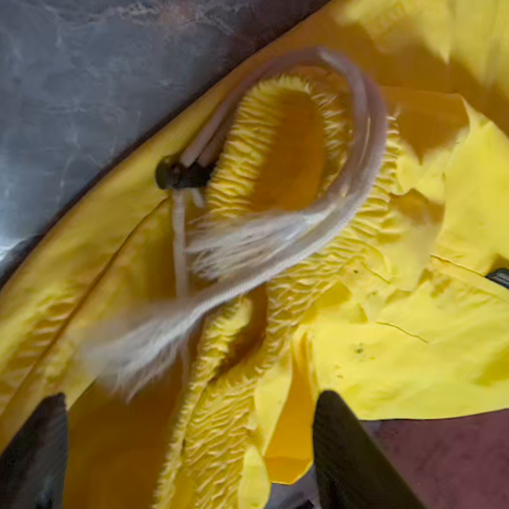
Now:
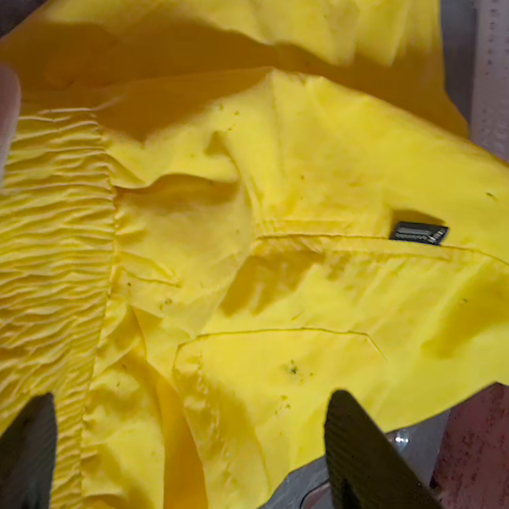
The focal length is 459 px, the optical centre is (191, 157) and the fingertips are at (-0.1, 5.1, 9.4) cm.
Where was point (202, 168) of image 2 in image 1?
[427, 187]
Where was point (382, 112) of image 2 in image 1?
out of view
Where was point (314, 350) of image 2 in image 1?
[383, 341]
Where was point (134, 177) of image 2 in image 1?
[399, 186]
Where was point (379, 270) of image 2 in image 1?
[465, 299]
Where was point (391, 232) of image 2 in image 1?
[489, 272]
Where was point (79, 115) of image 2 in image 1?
[391, 123]
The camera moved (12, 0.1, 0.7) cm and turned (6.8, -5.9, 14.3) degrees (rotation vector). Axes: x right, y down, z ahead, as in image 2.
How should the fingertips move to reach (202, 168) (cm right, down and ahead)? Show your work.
Match in image 1: (427, 187)
Lens distortion: small
With the camera's turn undone = (427, 187) rotated by (-6.8, 5.9, -14.3) degrees = (499, 175)
Parallax in x = 499 - 202 = 297 px
Pixels from centre = 499 - 191 = 308 px
Depth = (focal length × move right - pixels from centre × move ahead) / parallax = (459 × 12 - 308 × 0.7) / 297 = (5508 - 215.6) / 297 = 5292.4 / 297 = 17.8 cm
Right of the camera = (x - centre x) × depth / focal length = (202 - 191) × 17.8 / 459 = 0.4 cm
Down from the camera = (y - centre y) × depth / focal length = (168 - 157) × 17.8 / 459 = 0.4 cm
From the fingertips = (right, down, depth) - fingertips = (0.4, 0.4, 17.8) - (-0.1, 5.1, 9.4) = (0.5, -4.7, 8.4) cm
Between the fingers? no
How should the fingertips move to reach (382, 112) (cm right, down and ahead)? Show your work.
Match in image 1: out of view, so can't triangulate
Depth by eye ≈ 25.7 cm
Right of the camera ≈ 10.7 cm
Down from the camera ≈ -2.3 cm
From the fingertips = (right, down, depth) - fingertips = (10.7, -2.3, 25.7) - (-0.1, 5.1, 9.4) = (10.8, -7.4, 16.3) cm
Between the fingers? no
